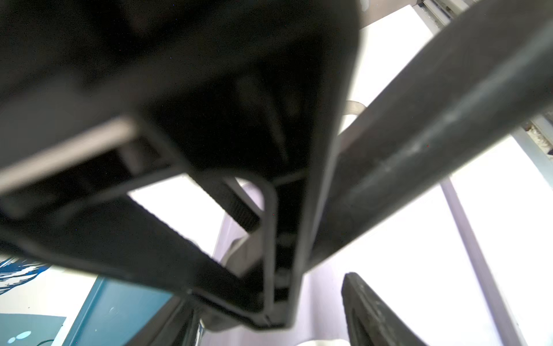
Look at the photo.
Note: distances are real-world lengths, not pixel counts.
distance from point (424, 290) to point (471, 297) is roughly 3 centimeters
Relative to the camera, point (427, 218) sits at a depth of 17 centimeters.
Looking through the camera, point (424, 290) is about 15 centimeters away.
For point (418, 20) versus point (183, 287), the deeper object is point (418, 20).
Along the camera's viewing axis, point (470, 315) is 13 centimeters out.
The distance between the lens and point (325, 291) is 18 centimeters.
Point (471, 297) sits 14 centimeters from the camera.
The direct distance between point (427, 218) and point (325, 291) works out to 11 centimeters.
